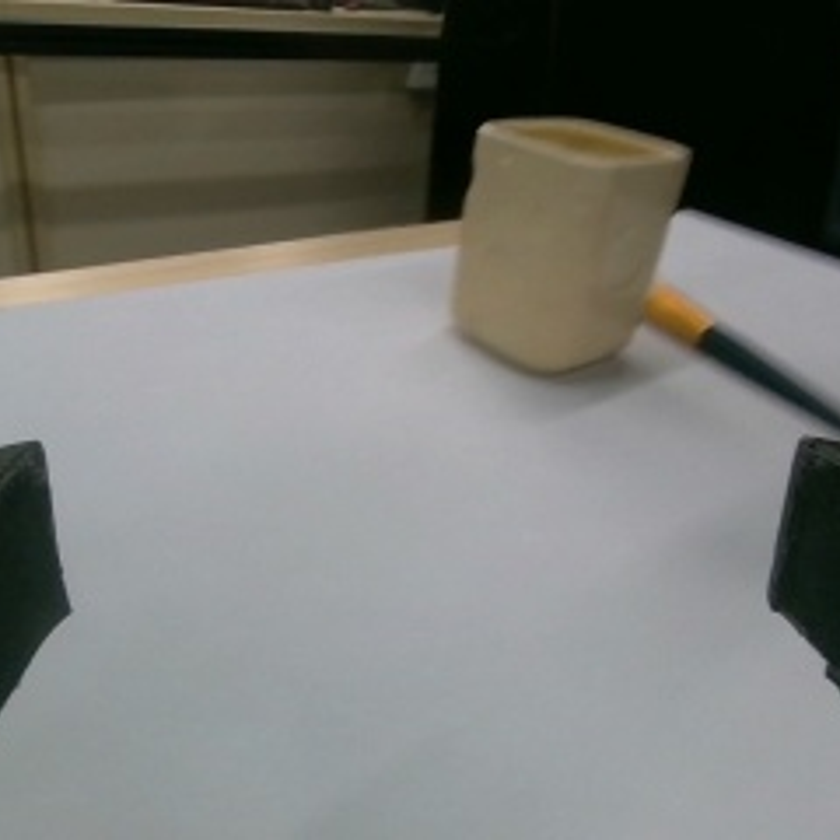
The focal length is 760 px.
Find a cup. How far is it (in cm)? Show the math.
Position in the image: (565, 246)
Edges: (462, 221), (656, 269)
Apparent span = √((656 − 462)² + (269 − 221)²) = 200 px
True span ≈ 9.8 cm
Distance from the camera = focal length × true span ÷ apparent span = 760 × 9.8 ÷ 200 = 37.2 cm
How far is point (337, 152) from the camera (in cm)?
175.7
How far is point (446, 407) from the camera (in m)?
0.354
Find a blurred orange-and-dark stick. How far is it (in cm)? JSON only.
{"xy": [743, 351], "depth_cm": 40.7}
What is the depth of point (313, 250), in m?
0.584
